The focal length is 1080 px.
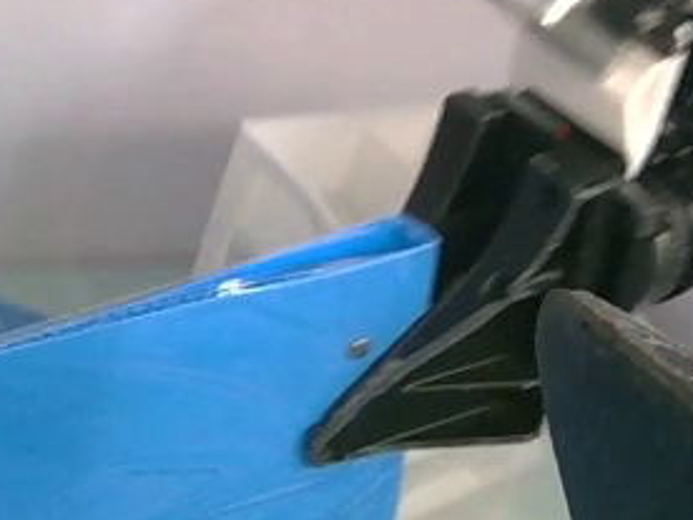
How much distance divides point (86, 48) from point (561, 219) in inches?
21.34

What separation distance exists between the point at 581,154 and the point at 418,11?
587 millimetres

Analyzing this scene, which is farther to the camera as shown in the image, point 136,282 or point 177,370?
point 136,282

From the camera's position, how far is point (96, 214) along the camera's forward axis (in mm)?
880

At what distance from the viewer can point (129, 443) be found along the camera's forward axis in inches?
12.24

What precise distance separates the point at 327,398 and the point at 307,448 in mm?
19

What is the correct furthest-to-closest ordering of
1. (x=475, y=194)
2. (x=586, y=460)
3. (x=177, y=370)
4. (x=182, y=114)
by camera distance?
1. (x=182, y=114)
2. (x=475, y=194)
3. (x=177, y=370)
4. (x=586, y=460)

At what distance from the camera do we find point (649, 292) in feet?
1.16

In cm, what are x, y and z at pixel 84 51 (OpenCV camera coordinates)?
(-19.6, -15.4, 77.7)

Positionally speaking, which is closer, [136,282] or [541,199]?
[541,199]

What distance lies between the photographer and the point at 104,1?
2.488ft

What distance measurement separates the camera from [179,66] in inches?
32.36

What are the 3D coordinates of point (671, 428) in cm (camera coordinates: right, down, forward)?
(3.1, 1.6, 10.8)

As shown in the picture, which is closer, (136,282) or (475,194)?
(475,194)

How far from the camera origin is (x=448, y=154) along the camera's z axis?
35.4cm

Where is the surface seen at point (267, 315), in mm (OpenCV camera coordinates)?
(-24, 16, 313)

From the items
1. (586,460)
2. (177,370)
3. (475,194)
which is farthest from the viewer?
(475,194)

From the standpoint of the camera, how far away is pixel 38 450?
29.5 cm

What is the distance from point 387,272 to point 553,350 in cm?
18.0

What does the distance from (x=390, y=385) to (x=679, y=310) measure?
0.89 m

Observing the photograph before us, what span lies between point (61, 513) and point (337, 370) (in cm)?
9.3

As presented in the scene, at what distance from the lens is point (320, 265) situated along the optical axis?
1.051 ft

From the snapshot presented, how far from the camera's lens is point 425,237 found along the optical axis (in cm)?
33.2
